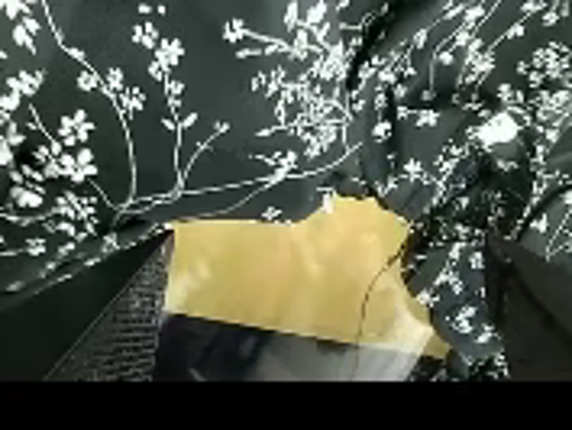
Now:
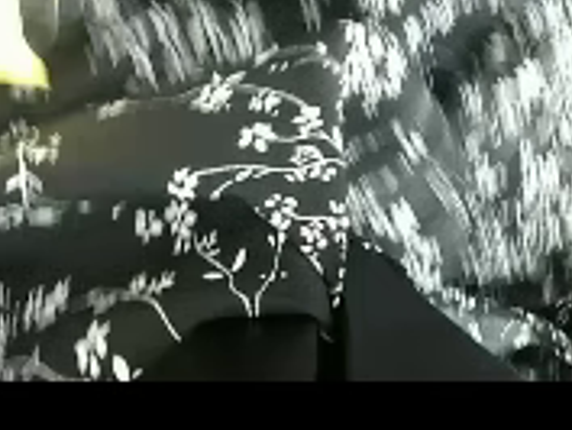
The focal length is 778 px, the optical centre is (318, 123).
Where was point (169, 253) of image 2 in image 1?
moved
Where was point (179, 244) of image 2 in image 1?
moved
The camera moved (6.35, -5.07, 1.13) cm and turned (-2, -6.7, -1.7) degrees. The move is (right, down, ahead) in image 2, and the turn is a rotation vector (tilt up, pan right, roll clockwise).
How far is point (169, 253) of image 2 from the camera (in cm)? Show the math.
In image 1: it moved, so can't triangulate
Estimated depth ≈ 10.7 cm
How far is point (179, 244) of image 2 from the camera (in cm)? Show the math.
In image 1: it moved, so can't triangulate
Estimated depth ≈ 10.7 cm
